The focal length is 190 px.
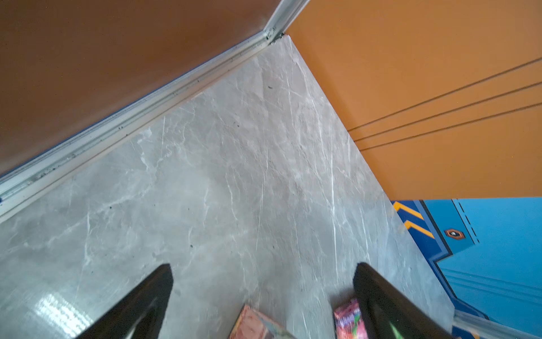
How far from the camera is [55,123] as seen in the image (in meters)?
0.234

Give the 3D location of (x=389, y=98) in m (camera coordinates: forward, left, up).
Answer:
(0.459, -0.303, 0.153)

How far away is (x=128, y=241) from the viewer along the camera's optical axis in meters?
0.268

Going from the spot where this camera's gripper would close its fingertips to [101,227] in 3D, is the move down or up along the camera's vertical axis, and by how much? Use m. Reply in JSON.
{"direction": "down", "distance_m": 0.027}

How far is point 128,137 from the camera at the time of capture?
0.288 metres

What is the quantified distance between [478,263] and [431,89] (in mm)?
560

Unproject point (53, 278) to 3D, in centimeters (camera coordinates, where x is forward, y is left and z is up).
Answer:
(22.7, 25.3, -12.6)

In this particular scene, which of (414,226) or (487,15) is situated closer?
(487,15)

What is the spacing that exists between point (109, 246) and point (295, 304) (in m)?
0.342

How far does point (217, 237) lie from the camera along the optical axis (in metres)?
0.329

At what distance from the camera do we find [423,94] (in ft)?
1.355

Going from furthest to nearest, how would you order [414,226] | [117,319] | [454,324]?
[454,324], [414,226], [117,319]

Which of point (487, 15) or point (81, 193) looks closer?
point (81, 193)

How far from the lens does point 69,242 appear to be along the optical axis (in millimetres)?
238

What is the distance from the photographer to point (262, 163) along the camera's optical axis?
15.59 inches

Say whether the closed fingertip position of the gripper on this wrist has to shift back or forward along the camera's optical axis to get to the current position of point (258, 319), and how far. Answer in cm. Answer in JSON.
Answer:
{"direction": "forward", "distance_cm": 19.7}

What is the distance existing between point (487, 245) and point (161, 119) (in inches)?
34.31

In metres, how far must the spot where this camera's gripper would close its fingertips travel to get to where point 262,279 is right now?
0.303

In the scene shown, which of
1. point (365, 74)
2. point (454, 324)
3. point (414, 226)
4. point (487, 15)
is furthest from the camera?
point (454, 324)

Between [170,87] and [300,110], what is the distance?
29.2 centimetres

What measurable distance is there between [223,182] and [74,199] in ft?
0.656

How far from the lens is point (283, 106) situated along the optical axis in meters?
0.449

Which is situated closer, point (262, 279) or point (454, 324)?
point (262, 279)

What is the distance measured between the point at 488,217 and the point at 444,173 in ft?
0.500

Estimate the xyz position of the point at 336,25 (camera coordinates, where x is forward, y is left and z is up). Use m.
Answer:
(0.434, -0.165, 0.300)

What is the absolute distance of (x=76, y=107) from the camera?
23.6 cm

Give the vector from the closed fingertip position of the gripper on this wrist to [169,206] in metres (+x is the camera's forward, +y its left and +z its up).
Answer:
(0.205, 0.149, -0.009)
